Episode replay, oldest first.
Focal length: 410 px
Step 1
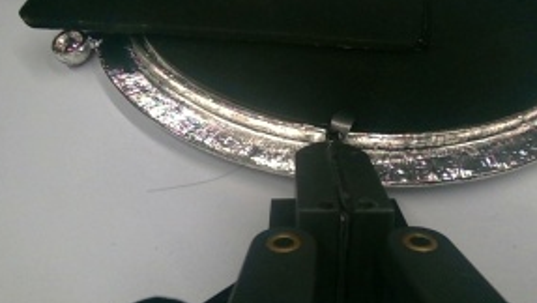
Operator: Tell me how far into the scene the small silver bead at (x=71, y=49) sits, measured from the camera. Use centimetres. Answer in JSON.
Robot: {"estimate_cm": 14.1}
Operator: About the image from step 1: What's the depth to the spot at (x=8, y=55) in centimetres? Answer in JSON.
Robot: {"estimate_cm": 14.6}
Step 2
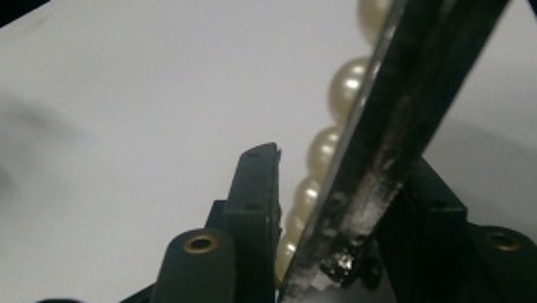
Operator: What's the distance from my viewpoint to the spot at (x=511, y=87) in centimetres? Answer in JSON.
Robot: {"estimate_cm": 18.0}
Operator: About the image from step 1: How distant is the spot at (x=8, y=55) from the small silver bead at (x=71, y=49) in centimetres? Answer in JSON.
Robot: {"estimate_cm": 2.5}
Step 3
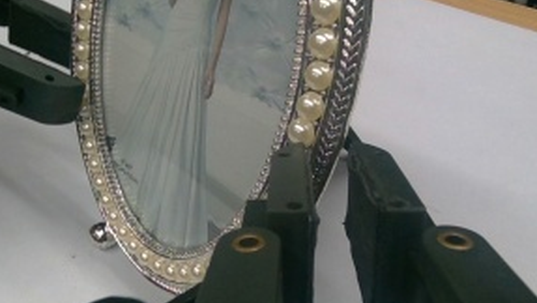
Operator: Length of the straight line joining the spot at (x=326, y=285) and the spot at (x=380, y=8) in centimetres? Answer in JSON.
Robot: {"estimate_cm": 26.8}
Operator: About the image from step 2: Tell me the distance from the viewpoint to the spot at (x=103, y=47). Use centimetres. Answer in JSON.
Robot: {"estimate_cm": 31.0}
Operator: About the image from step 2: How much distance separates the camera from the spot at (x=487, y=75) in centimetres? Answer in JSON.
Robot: {"estimate_cm": 18.9}
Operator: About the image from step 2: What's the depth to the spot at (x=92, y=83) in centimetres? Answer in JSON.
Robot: {"estimate_cm": 27.9}
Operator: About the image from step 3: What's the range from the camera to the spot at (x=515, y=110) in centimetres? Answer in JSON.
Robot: {"estimate_cm": 25.6}
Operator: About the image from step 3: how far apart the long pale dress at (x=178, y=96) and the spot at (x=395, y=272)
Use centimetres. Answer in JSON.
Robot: {"estimate_cm": 9.8}
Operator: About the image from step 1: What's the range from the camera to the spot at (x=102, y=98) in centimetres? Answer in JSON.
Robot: {"estimate_cm": 13.5}
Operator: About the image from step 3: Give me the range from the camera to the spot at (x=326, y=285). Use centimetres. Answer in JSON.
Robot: {"estimate_cm": 17.1}
